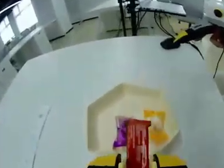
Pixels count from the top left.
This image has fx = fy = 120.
Where along the depth axis is the cream hexagonal tray at pixel (99, 112), counting from the camera, in centimetres? Just the number.
Answer: 31.5
Of the red snack bar at pixel (137, 149) and point (89, 37), which sits deeper in the scene?
Answer: point (89, 37)
Am I right that point (97, 27) is closer to the camera than the yellow packet at pixel (157, 124), or not? Yes or no?
Answer: No
What's the extra depth of point (66, 21) beyond point (81, 41), in centimetres? Just the number.
Answer: 85.9
Is the purple packet at pixel (121, 132) nearer the camera than point (116, 92), or is it the reverse?
Answer: purple packet at pixel (121, 132)
